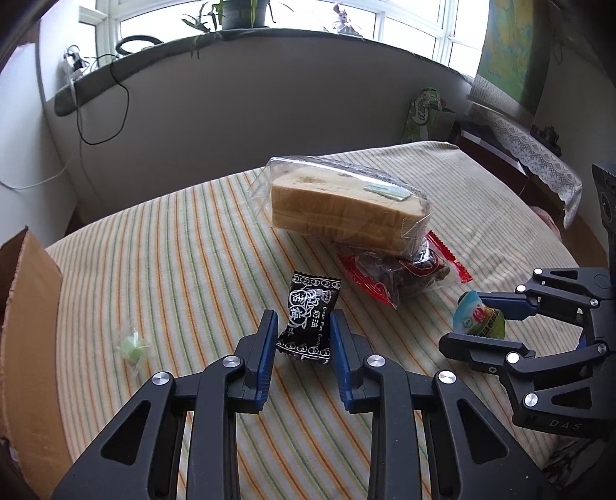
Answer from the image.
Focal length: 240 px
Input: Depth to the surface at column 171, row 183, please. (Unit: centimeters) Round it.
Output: 55 cm.
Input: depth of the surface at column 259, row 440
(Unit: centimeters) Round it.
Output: 9 cm.
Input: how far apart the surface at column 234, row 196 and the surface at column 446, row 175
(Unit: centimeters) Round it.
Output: 27 cm.
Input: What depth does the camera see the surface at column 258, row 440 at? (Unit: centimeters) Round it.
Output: 9 cm.
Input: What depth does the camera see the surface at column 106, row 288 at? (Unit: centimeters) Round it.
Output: 14 cm.
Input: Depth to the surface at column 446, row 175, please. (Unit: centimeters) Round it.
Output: 27 cm.
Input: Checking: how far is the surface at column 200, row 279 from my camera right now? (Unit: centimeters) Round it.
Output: 15 cm.
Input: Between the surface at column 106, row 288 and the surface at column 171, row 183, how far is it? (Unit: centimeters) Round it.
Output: 50 cm.
